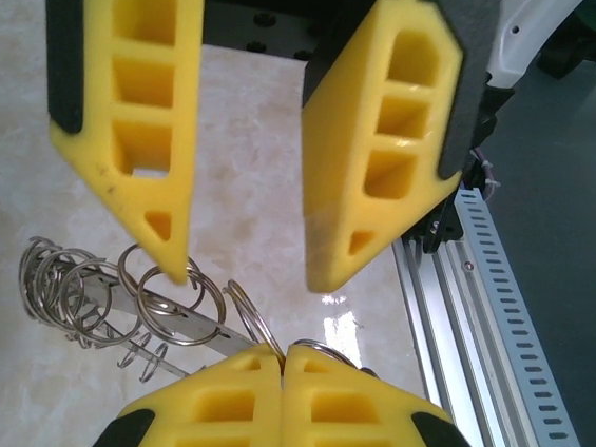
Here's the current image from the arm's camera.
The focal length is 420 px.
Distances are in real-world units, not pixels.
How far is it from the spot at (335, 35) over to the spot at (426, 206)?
Roughly 5.0cm.

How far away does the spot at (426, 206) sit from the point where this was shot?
Roughly 9.0cm.

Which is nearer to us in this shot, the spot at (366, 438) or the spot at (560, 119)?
The spot at (366, 438).

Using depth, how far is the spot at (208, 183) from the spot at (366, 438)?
Roughly 37.8cm.

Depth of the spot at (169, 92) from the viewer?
Roughly 8.0cm.

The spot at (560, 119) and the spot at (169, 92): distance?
Roughly 69.6cm.

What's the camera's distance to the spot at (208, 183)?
Roughly 41.7cm.

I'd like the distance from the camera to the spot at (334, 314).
Roughly 37.2cm.

